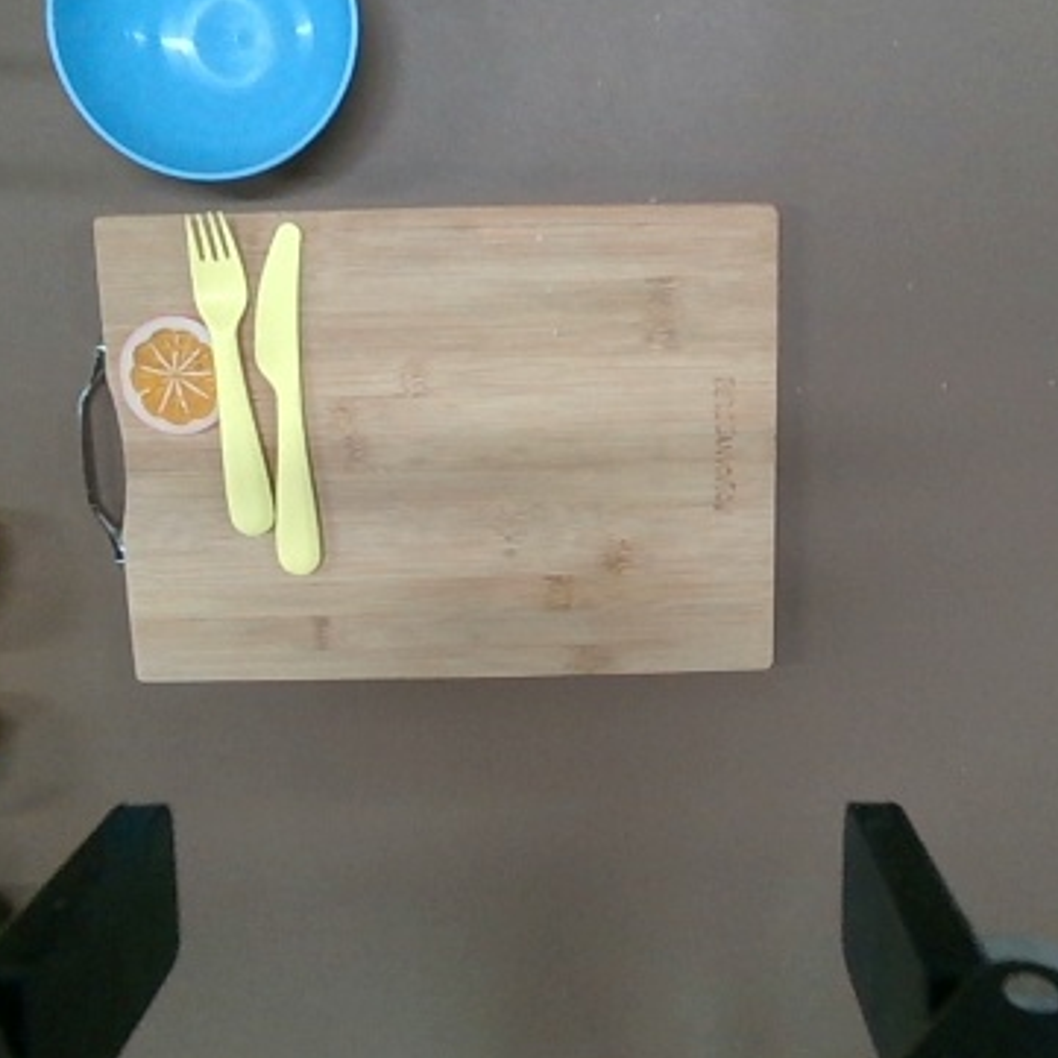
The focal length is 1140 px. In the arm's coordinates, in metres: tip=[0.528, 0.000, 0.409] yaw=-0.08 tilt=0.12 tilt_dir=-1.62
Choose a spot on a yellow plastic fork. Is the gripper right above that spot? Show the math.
Yellow plastic fork: at (218, 282)
Going straight down, the gripper lands at: (559, 361)
Offset right in the picture ≈ -0.162 m
Offset up in the picture ≈ 0.043 m
Picture right, in the arm's axes = (cos(yaw), sin(yaw)) = (cos(-0.08), sin(-0.08)) = (0.997, -0.080)
Picture up, in the arm's axes = (-sin(yaw), cos(yaw)) = (0.080, 0.997)
Move = offset right × picture right + offset up × picture up = -0.162 × (0.997, -0.080) + 0.043 × (0.080, 0.997) = (-0.158, 0.056) m
Target = tip + move = (0.528, 0.000) + (-0.158, 0.056) = (0.370, 0.056) m
Distance to move = √((-0.158)² + 0.056²) = 0.168 m
Lined up (within 0.02 m)? 0.168 ≥ 0.02, so no
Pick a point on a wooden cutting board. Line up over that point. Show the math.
Wooden cutting board: at (546, 379)
Going straight down, the gripper lands at: (559, 361)
Offset right in the picture ≈ -0.006 m
Offset up in the picture ≈ -0.009 m
Picture right, in the arm's axes = (cos(yaw), sin(yaw)) = (cos(-0.08), sin(-0.08)) = (0.997, -0.080)
Picture up, in the arm's axes = (-sin(yaw), cos(yaw)) = (0.080, 0.997)
Move = offset right × picture right + offset up × picture up = -0.006 × (0.997, -0.080) + (-0.009) × (0.080, 0.997) = (-0.007, -0.008) m
Target = tip + move = (0.528, 0.000) + (-0.007, -0.008) = (0.521, -0.008) m
Distance to move = √((-0.007)² + (-0.008)²) = 0.011 m
Already lined up (within 0.02 m)? 0.011 < 0.02, so yes
